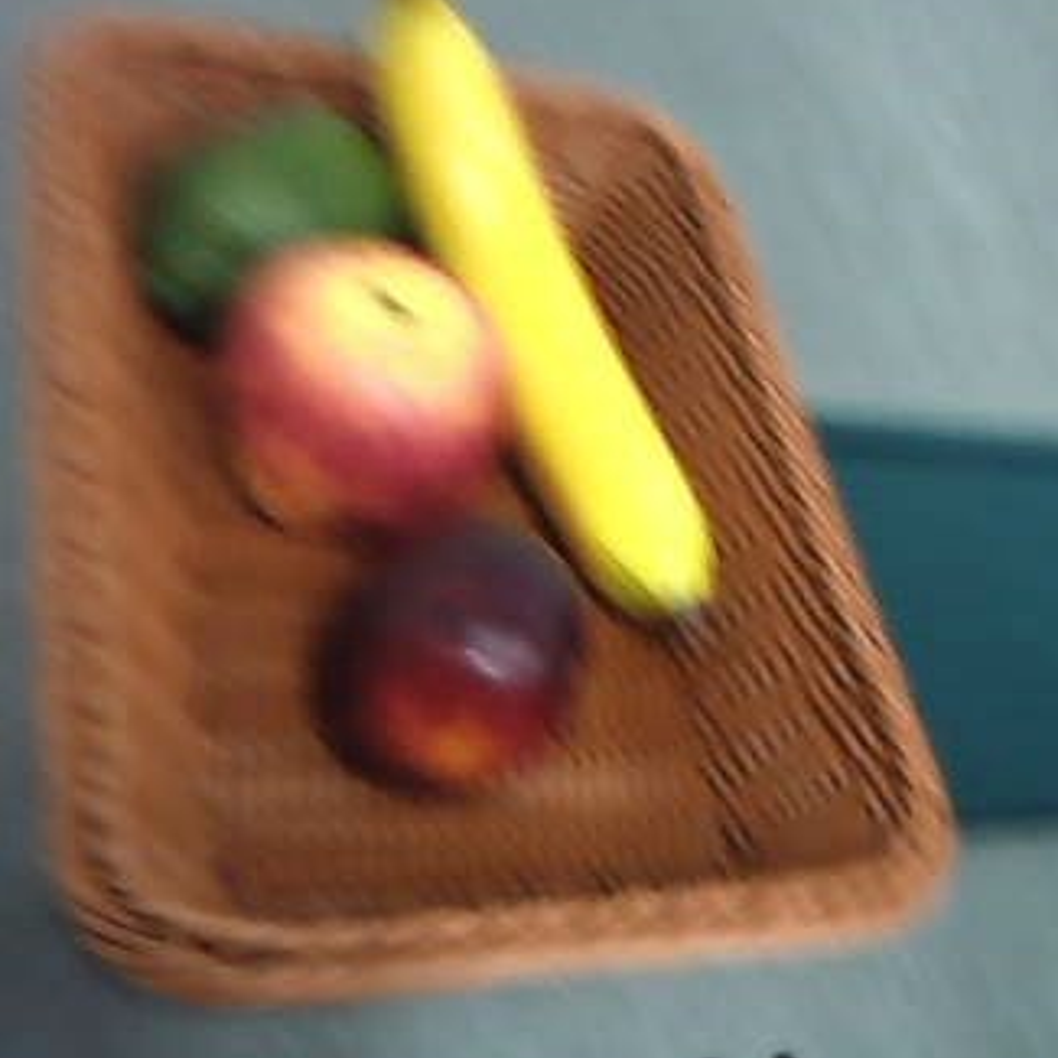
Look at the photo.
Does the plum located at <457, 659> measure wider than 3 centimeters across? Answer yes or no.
Yes
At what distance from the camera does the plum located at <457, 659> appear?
About 32.5 centimeters from the camera.
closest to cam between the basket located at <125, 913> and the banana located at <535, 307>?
The basket, I think.
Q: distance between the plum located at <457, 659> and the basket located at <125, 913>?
It's about 8.8 centimeters.
